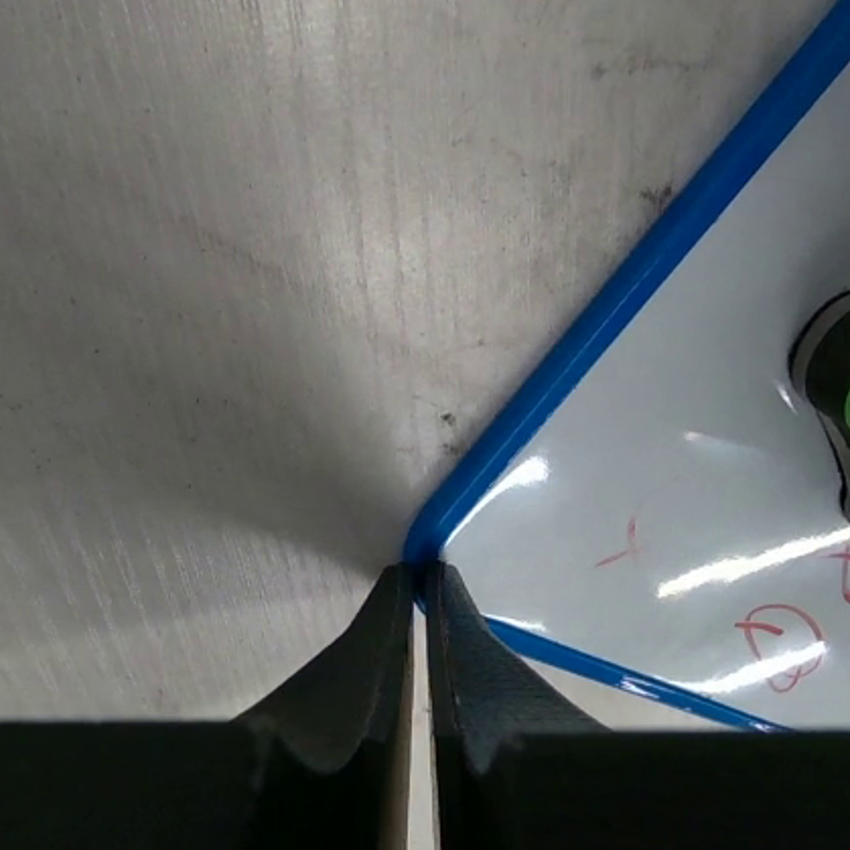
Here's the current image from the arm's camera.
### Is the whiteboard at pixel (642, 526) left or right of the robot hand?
Right

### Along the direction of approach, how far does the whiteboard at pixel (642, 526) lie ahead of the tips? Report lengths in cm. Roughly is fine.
2 cm

